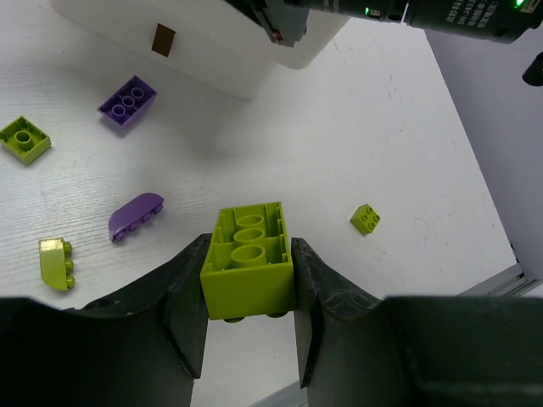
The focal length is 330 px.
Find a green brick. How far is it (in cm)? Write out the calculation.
Pixel: (365, 220)
Opposite edges: (356, 210), (374, 228)
Apparent span = √((374 − 356)² + (228 − 210)²) = 25 px
Real span ≈ 3.8 cm
Depth = focal length × real span / apparent span = 330 × 3.8 / 25 = 50.2 cm
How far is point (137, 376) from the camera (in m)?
0.07
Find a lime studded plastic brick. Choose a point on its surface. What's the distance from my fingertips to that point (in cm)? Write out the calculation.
Where the fingertips would meet: pixel (253, 244), depth ≈ 14.9 cm
Lime studded plastic brick: pixel (248, 270), depth ≈ 11.3 cm
Forward = object depth − fingertip depth = 11.3 − 14.9 = -3.6 cm
Right of the fingertips ≈ 0.0 cm
Down from the fingertips ≈ 0.5 cm
Straight-line distance = √(forward² + right² + down²) = √((-3.6)² + 0.0² + 0.5²) = 3.6 cm
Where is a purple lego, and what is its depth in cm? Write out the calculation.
Pixel: (132, 99)
Opposite edges: (111, 119), (148, 85)
Apparent span = √((148 − 111)² + (119 − 85)²) = 50 px
Real span ≈ 6.0 cm
Depth = focal length × real span / apparent span = 330 × 6.0 / 50 = 39.6 cm
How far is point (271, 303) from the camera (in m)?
0.12
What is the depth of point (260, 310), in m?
0.12
